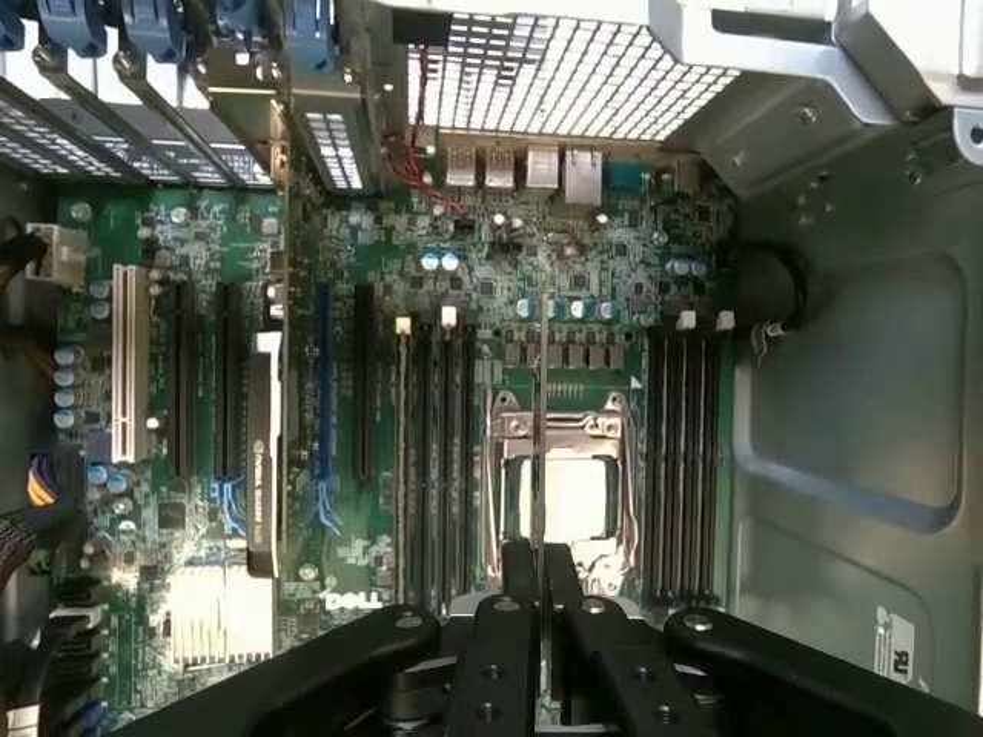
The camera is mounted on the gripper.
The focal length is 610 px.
If this photo were rotated a quarter turn anticlockwise, which part would the heatsink end up in, top or bottom?
Answer: Bottom.
After rotating this photo by 360 degrees, is the heatsink to the right or left of the CPU socket?
Answer: Left.
Scanning the photo bottom row first and moving up, which gets encountered earlier, the heatsink or the CPU socket?
Answer: The heatsink.
